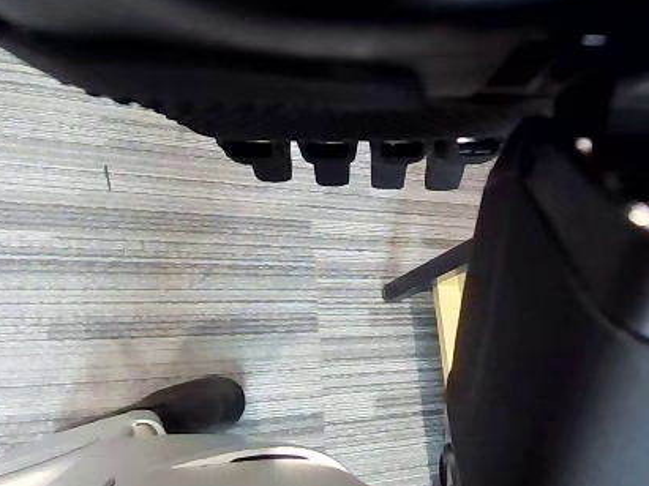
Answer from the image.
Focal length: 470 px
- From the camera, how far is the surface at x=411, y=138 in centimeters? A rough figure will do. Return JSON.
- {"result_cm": 7}
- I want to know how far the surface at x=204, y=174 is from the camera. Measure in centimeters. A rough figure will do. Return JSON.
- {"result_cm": 59}
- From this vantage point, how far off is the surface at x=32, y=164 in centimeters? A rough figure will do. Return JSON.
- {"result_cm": 54}
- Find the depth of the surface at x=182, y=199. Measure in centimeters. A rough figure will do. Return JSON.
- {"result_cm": 58}
